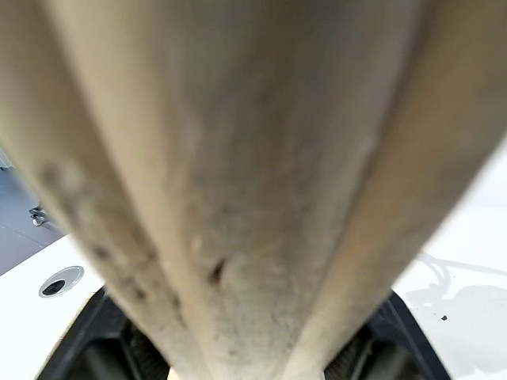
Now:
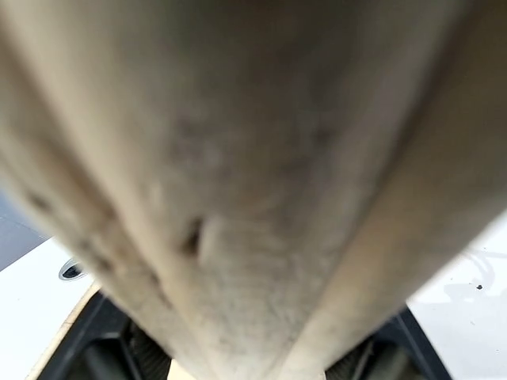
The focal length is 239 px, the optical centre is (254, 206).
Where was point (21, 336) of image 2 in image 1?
out of view
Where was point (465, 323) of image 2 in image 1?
hidden
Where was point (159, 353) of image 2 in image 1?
on the gripper
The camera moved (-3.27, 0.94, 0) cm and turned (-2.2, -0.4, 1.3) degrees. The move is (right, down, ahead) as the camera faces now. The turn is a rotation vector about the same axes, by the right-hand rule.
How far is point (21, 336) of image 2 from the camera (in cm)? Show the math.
Match in image 1: out of view, so can't triangulate
Depth by eye ≈ 25.4 cm
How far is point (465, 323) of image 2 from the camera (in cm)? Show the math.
Match in image 1: hidden, so can't triangulate
Depth by eye ≈ 19.1 cm
